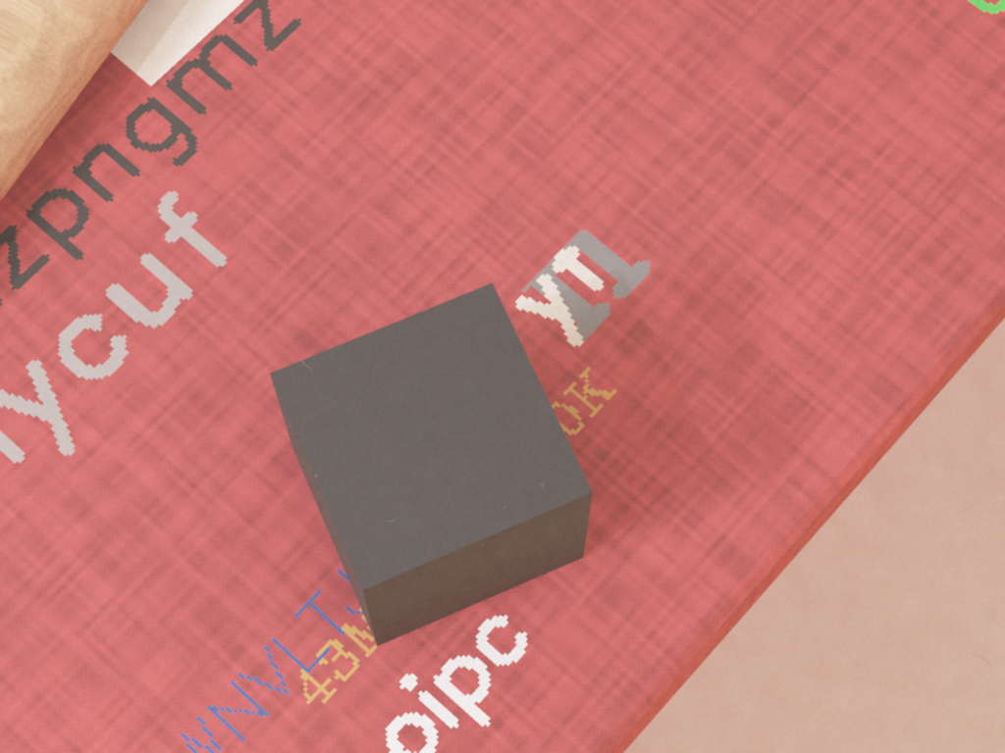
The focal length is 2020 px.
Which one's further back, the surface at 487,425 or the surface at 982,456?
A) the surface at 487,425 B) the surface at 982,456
B
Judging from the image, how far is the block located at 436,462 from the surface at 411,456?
0.4 cm
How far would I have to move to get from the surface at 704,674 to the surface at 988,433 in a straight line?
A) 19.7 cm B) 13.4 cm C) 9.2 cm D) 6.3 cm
A
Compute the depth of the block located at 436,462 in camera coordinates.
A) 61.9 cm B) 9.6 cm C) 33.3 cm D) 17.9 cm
C
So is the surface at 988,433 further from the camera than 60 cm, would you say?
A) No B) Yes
B
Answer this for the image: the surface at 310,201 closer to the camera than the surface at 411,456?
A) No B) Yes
A
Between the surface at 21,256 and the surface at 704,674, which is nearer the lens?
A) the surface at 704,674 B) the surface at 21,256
B
